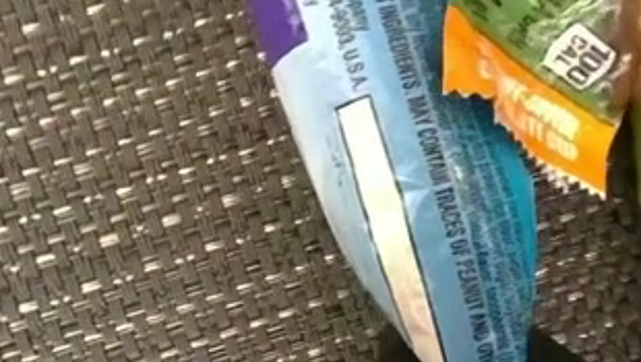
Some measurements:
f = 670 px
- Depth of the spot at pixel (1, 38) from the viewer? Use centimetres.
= 11.6
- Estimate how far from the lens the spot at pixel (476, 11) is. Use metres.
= 0.081
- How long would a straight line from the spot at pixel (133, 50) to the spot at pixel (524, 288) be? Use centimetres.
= 7.3
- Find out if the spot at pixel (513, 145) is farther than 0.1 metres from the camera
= No
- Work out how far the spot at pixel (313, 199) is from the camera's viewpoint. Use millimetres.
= 115
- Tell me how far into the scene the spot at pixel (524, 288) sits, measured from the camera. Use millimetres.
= 86
